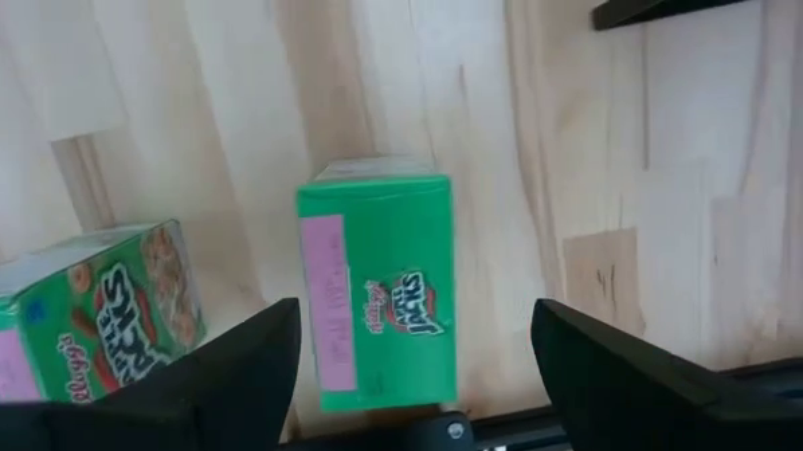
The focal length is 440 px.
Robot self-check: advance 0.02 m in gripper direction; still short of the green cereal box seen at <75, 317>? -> Yes.
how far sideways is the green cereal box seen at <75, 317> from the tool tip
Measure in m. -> Looks like 0.115 m to the left.
